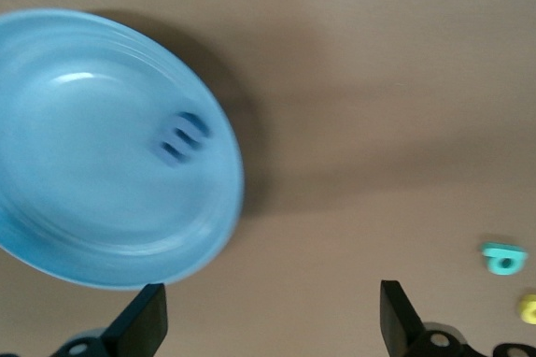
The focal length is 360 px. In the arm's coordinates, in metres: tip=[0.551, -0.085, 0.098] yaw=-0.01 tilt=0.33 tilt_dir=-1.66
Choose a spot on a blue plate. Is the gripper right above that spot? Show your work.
Blue plate: at (119, 171)
Spot straight below the gripper: (287, 177)
Error right in the image ≈ -0.119 m
Error up in the image ≈ 0.008 m
Image right, in the arm's axes = (cos(yaw), sin(yaw)) = (cos(-0.01), sin(-0.01)) = (1.000, -0.010)
Image up, in the arm's axes = (-sin(yaw), cos(yaw)) = (0.010, 1.000)
Move = error right × image right + error up × image up = -0.119 × (1.000, -0.010) + 0.008 × (0.010, 1.000) = (-0.119, 0.009) m
Target = tip + move = (0.551, -0.085) + (-0.119, 0.009) = (0.432, -0.076) m
Length of the move = √((-0.119)² + 0.009²) = 0.119 m
Lined up (within 0.02 m)? 0.119 ≥ 0.02, so no
